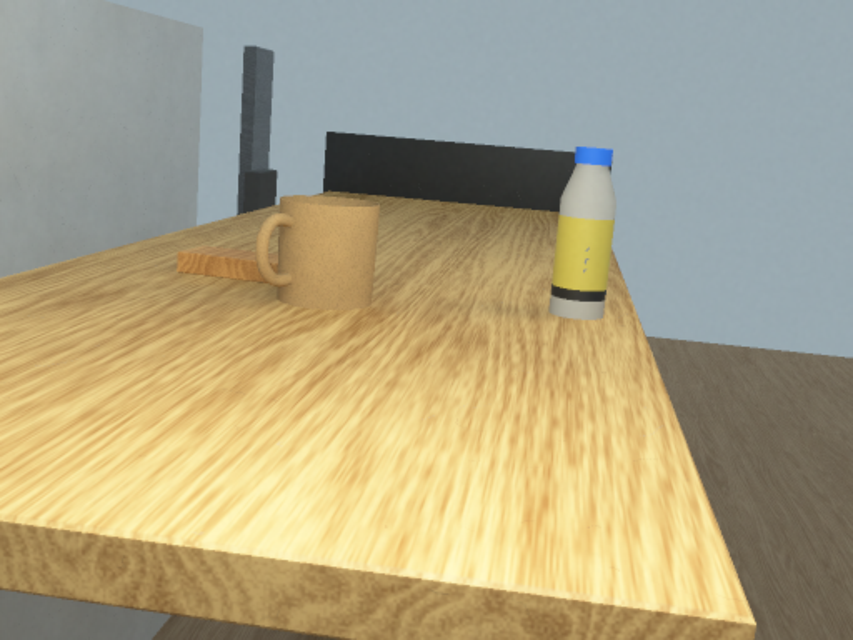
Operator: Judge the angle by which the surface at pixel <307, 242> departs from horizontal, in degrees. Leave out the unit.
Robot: 89
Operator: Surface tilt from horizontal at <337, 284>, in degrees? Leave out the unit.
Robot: 89
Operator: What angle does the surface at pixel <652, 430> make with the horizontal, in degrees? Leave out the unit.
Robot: 0
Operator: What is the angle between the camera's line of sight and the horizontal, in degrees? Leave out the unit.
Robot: 12
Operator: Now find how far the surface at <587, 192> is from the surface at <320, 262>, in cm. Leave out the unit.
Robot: 22.1
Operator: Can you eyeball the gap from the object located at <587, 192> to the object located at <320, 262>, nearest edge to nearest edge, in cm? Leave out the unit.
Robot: 14.9
